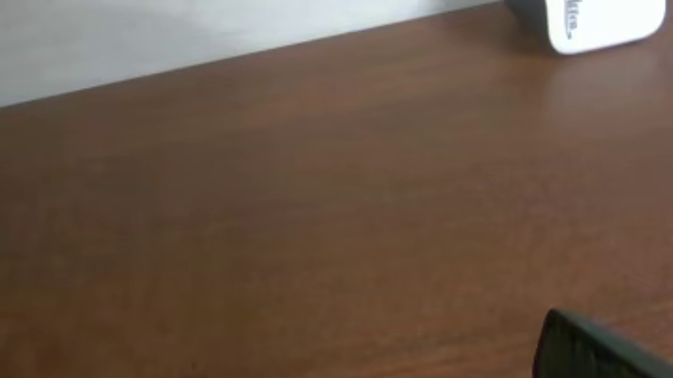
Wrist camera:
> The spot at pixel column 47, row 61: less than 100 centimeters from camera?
Yep.
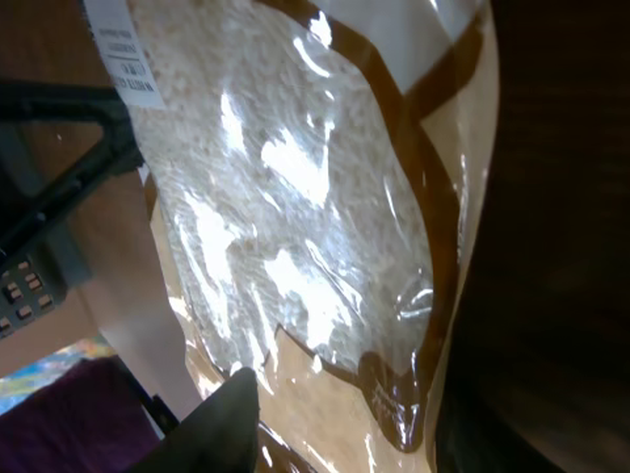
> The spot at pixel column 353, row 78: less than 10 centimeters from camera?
Yep.
